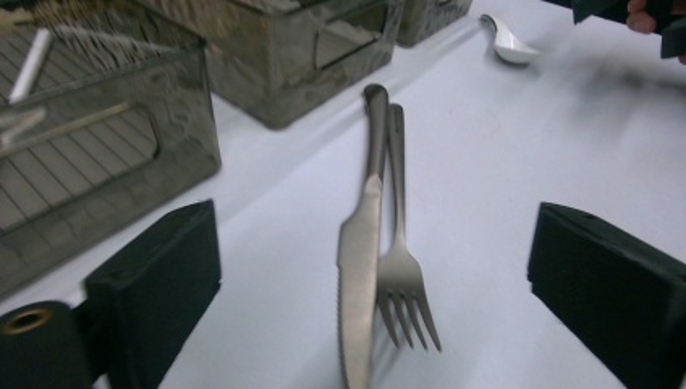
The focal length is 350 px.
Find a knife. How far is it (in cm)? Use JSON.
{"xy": [358, 243], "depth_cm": 18.5}
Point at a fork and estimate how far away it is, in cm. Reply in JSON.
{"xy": [402, 289], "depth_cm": 16.9}
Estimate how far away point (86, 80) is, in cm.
12.8
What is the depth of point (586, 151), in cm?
26.6
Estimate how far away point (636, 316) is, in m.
0.062
